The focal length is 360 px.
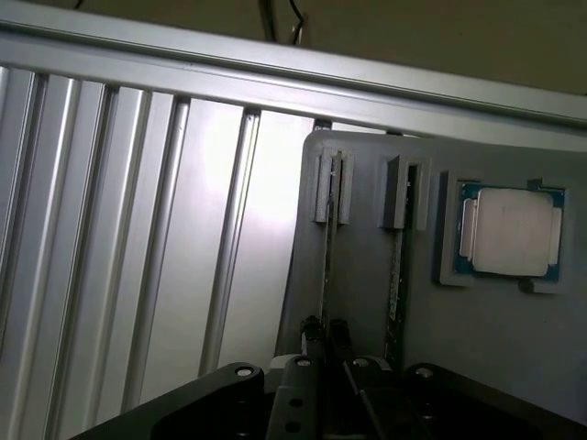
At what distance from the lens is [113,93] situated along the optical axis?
201 mm

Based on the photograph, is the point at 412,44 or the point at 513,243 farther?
the point at 412,44

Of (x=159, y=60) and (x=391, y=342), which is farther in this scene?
(x=159, y=60)

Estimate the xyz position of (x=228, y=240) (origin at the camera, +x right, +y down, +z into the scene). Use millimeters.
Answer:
(-35, 9, 199)

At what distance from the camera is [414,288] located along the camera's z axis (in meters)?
0.187

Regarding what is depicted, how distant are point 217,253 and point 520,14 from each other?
1243mm

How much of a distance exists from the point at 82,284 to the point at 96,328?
26 millimetres

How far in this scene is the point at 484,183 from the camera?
7.15 inches

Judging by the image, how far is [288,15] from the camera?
1.013 m

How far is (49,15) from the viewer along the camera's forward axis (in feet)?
0.642

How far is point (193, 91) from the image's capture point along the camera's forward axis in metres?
0.196

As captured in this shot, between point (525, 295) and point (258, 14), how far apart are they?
1.082m

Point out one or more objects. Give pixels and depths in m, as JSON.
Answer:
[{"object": "processor chip", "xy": [513, 229], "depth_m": 0.174}, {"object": "ram", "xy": [326, 267], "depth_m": 0.181}]

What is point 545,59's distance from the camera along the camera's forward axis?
101.7cm

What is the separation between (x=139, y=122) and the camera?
19.8 cm

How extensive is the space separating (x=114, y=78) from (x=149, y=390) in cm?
17.2

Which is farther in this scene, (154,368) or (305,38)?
(305,38)

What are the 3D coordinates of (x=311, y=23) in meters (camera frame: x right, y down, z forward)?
(0.053, -0.573, 1.022)
